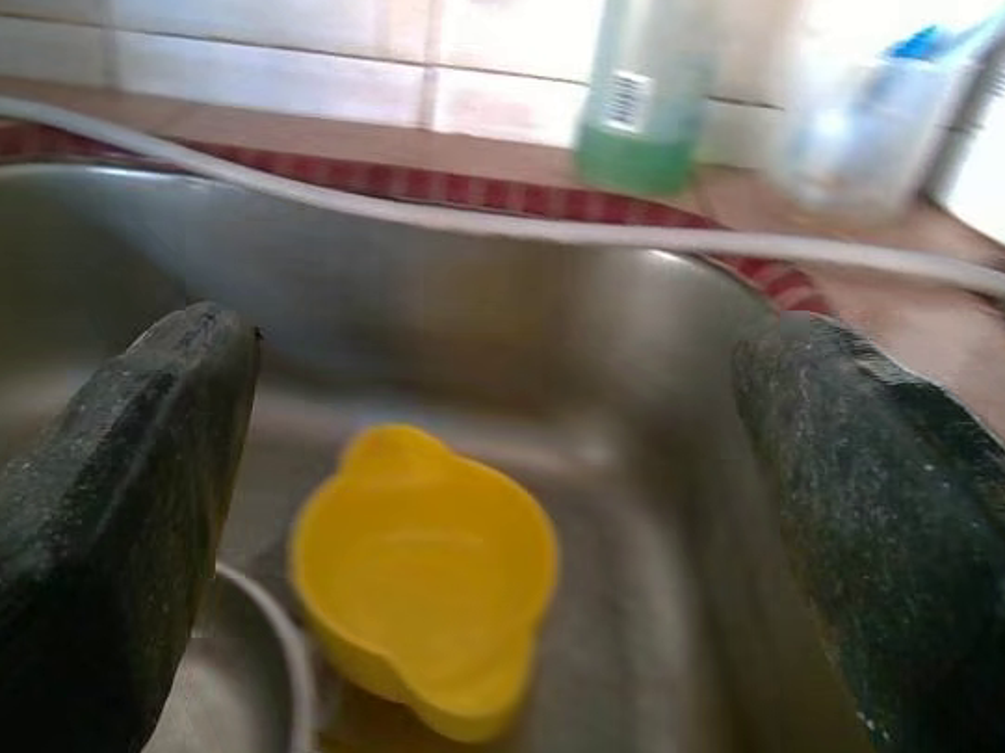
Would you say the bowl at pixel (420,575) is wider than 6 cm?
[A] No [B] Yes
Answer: [B]
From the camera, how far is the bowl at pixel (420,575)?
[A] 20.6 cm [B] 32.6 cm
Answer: [B]
